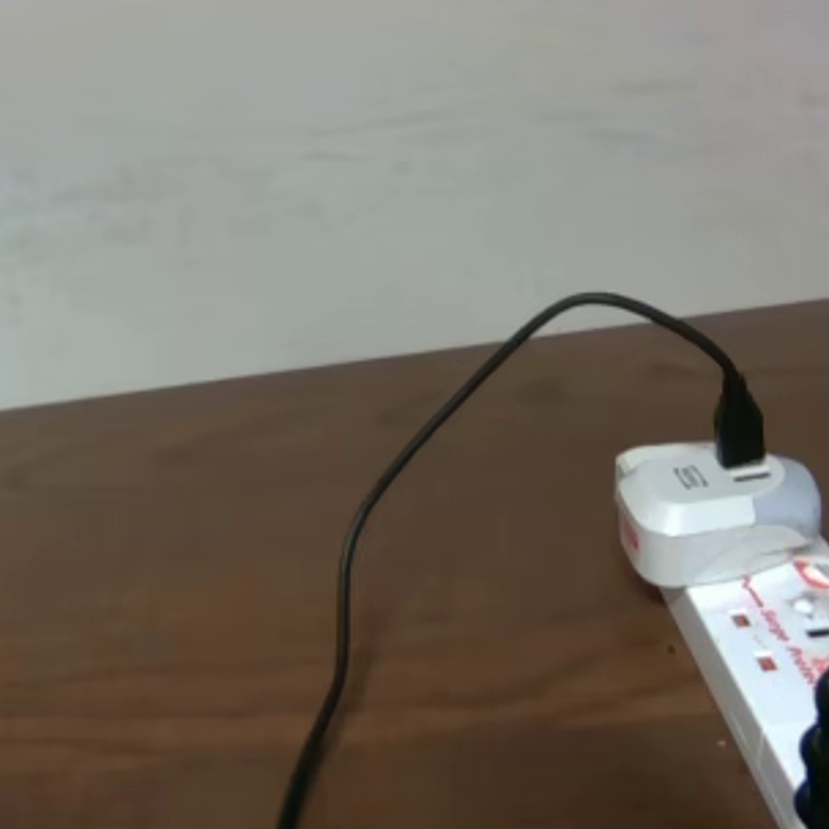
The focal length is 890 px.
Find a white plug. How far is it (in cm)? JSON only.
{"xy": [718, 521], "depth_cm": 32.0}
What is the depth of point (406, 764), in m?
0.32
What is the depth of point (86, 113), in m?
0.54
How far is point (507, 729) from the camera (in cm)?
32.2
